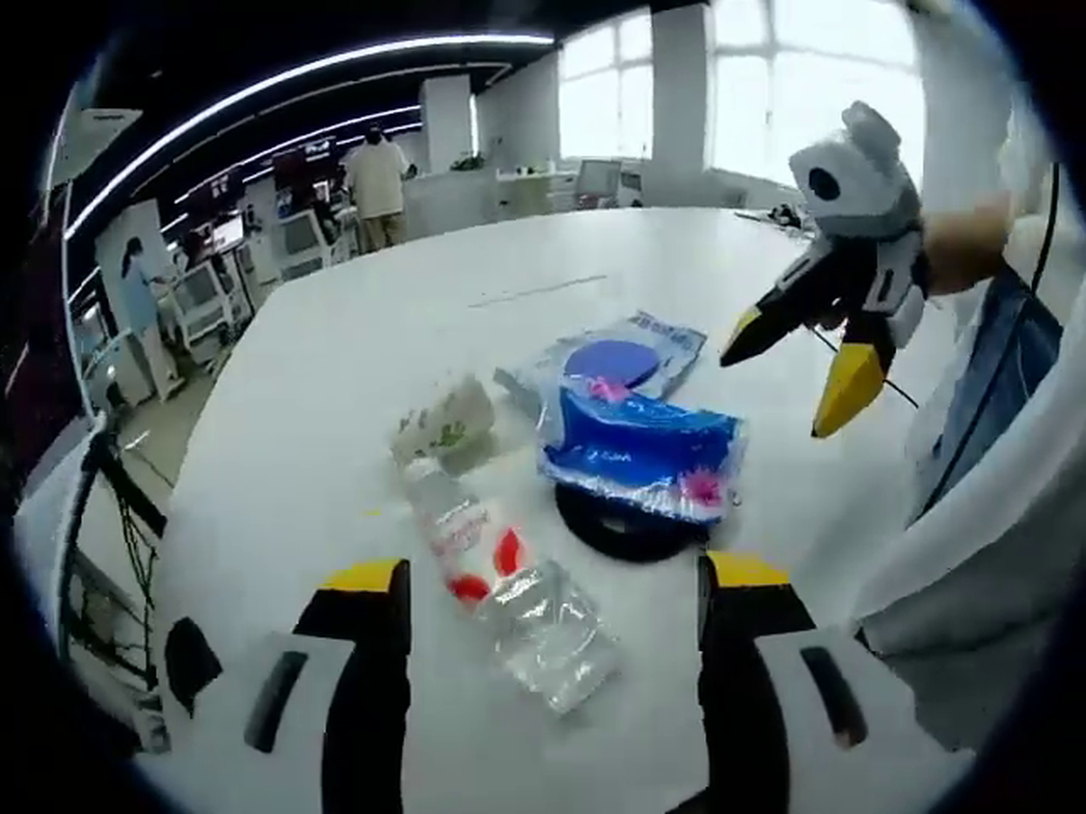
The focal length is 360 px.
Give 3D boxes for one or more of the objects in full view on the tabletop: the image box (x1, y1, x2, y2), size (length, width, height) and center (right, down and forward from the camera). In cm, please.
- clear plastic bottle: [404, 458, 618, 714]; [17.1, 5.1, 5.5]; [-2.7, 9.2, 18.4] cm
- clear blue plastic package: [538, 378, 747, 526]; [14.4, 9.9, 5.7]; [7.0, 2.7, 24.8] cm

